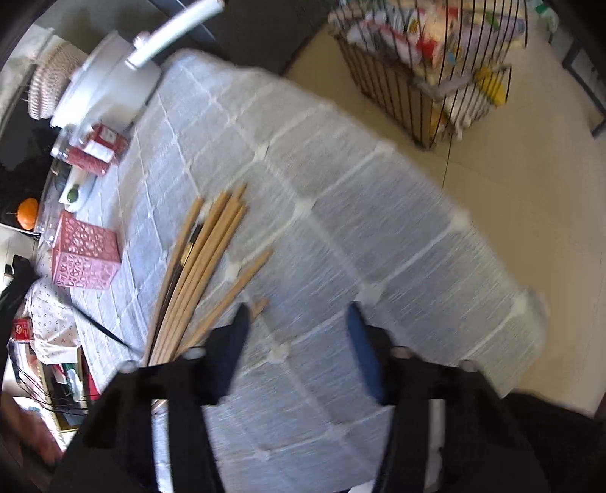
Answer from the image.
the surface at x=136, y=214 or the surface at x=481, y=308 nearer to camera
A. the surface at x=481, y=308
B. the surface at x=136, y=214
A
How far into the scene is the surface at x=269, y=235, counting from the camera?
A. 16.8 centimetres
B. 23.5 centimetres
A
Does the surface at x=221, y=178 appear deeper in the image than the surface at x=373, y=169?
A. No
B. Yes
B
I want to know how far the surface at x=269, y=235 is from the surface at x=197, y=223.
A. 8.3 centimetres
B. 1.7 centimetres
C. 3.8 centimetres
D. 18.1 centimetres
A
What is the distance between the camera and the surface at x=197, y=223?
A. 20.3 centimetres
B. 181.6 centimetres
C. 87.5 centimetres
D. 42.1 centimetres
A
